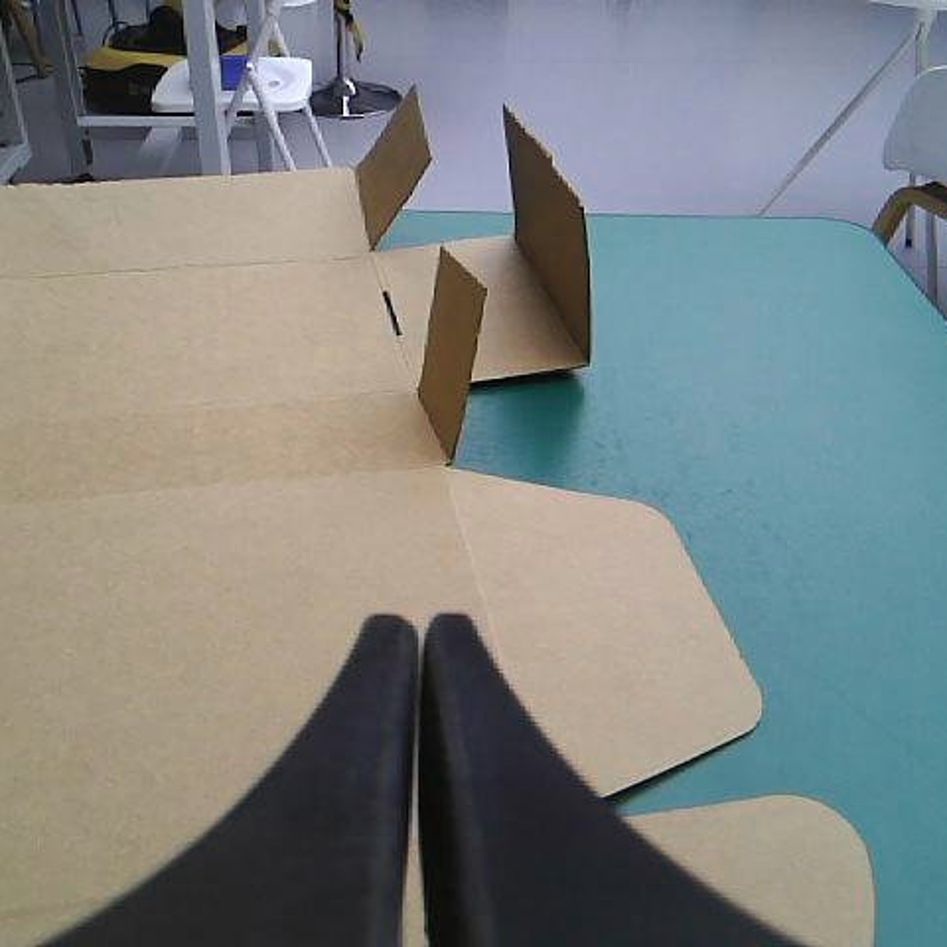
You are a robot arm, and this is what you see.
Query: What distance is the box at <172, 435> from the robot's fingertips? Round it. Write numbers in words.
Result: Sixteen inches
